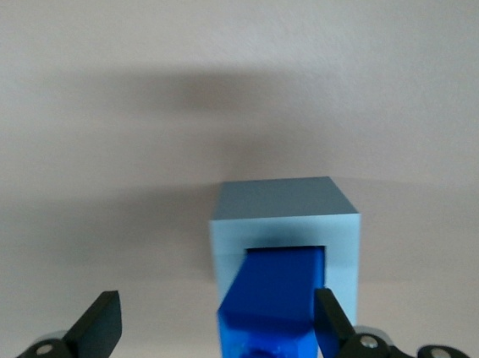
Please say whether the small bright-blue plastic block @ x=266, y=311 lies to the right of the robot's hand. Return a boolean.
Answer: True
